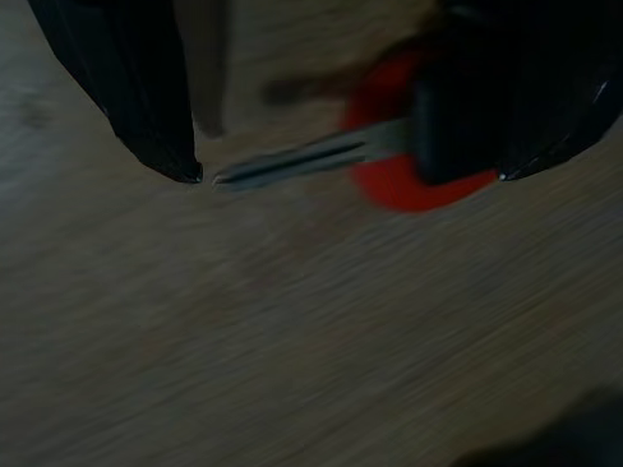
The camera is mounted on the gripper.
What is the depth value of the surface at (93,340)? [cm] 15.0 centimetres.
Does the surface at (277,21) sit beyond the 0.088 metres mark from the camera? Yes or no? yes
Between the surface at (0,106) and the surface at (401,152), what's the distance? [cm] Straight line: 9.2 centimetres.
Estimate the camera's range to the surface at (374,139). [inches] That's 4.8 inches.
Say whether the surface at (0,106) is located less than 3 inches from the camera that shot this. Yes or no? no
